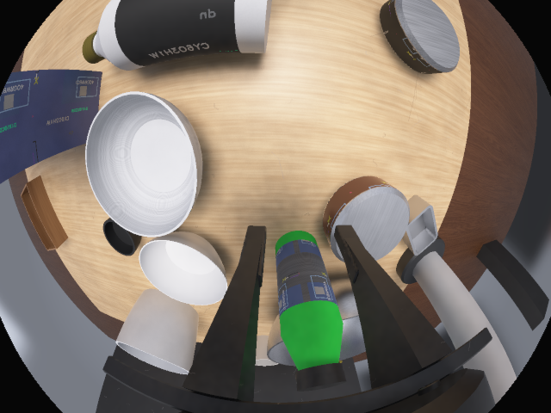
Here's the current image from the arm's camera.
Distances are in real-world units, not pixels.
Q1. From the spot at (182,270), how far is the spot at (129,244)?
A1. 3 in

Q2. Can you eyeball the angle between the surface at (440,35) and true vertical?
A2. 90°

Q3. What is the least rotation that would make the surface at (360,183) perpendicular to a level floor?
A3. 0°

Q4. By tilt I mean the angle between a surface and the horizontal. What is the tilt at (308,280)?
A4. 90°

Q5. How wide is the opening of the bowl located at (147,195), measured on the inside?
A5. 4 in

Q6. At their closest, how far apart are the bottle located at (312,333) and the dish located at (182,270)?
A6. 2 in

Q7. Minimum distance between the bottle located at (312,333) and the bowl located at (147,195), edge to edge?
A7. 3 in

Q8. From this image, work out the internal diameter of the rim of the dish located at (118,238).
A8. 2 in

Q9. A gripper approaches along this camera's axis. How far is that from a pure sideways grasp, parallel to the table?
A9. 62°

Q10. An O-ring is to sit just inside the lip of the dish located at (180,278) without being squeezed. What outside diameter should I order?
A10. 4 in

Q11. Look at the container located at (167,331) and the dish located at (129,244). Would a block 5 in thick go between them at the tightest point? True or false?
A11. False

